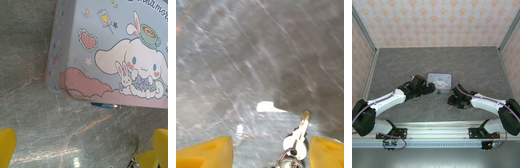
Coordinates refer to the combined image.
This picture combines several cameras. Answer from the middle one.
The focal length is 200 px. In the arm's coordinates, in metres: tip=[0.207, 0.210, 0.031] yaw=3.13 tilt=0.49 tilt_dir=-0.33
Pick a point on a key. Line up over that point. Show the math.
Key: pixel (297, 140)
Spot straight below the gripper: (286, 126)
Offset right in the picture ≈ 0.007 m
Offset up in the picture ≈ -0.008 m
Picture right, in the arm's axes = (cos(yaw), sin(yaw)) = (cos(3.13), sin(3.13)) = (-1.000, 0.012)
Picture up, in the arm's axes = (-sin(yaw), cos(yaw)) = (-0.012, -1.000)
Move = offset right × picture right + offset up × picture up = 0.007 × (-1.000, 0.012) + (-0.008) × (-0.012, -1.000) = (-0.007, 0.008) m
Target = tip + move = (0.207, 0.210) + (-0.007, 0.008) = (0.200, 0.218) m
Length of the move = √((-0.007)² + 0.008²) = 0.011 m
Lined up to begin with (within 0.02 m)? 0.011 < 0.02, so yes
